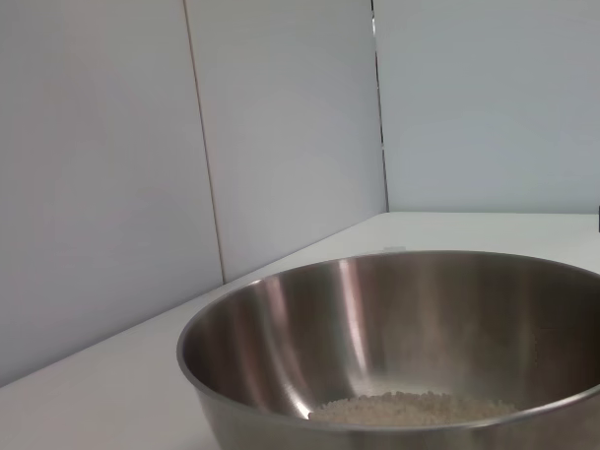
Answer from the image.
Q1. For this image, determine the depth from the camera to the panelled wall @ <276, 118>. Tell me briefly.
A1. Estimated at 0.755 m.

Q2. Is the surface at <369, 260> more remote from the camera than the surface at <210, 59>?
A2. No

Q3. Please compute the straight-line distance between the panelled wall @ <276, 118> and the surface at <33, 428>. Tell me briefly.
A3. Around 0.464 m.

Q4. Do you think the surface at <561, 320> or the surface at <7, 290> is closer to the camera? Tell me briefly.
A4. The surface at <561, 320> is in front.

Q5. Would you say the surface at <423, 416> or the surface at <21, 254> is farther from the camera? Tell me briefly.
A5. The surface at <21, 254> is the more distant one.

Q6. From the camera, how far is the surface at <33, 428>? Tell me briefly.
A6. Around 0.415 m.

